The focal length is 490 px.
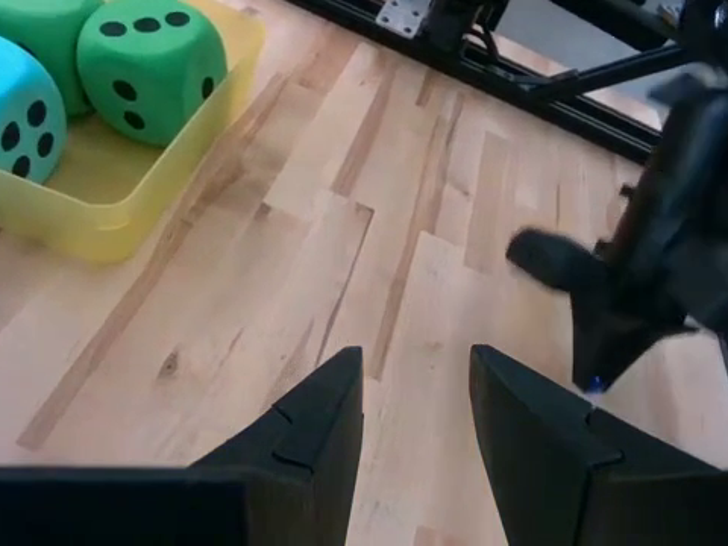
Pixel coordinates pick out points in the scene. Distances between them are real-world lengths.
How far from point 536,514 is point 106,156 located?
1.274ft

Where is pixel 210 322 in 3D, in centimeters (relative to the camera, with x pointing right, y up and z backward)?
(-9.9, -3.2, -31.7)

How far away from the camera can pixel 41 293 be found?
296mm

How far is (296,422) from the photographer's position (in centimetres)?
6.8

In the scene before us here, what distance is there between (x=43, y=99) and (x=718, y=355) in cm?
58.5

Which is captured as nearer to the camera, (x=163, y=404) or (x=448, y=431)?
(x=163, y=404)

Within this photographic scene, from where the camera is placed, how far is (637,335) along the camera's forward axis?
1.090ft

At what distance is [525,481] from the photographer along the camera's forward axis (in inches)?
3.02

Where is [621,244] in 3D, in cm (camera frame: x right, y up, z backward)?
(16.7, 1.8, -31.3)

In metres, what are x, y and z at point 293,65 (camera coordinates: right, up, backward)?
(-0.074, 0.216, -0.516)

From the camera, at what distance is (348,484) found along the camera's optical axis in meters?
0.082

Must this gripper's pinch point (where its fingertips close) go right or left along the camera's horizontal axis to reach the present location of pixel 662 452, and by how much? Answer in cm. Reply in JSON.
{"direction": "right", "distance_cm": 2.5}

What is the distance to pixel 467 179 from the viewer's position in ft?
1.617

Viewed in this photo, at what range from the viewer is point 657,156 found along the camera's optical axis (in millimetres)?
300

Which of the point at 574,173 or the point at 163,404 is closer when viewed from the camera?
the point at 163,404

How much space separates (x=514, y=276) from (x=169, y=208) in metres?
0.288

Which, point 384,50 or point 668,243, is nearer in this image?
point 668,243

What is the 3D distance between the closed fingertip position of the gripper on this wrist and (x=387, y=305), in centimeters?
26.0

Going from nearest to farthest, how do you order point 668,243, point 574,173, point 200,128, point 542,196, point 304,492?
point 304,492, point 668,243, point 200,128, point 542,196, point 574,173

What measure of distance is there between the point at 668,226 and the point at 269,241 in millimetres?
267

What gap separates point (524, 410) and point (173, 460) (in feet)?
0.787

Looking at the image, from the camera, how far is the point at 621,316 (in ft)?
1.033

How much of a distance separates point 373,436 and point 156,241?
0.644 ft

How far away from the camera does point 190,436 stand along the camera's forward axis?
0.897 ft

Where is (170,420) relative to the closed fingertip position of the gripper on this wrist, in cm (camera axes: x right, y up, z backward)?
(-12.1, -6.2, -16.6)

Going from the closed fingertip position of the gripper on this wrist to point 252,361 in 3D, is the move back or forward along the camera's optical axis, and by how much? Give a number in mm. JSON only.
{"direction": "forward", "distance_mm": 201}

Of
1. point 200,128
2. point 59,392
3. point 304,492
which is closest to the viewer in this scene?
point 304,492
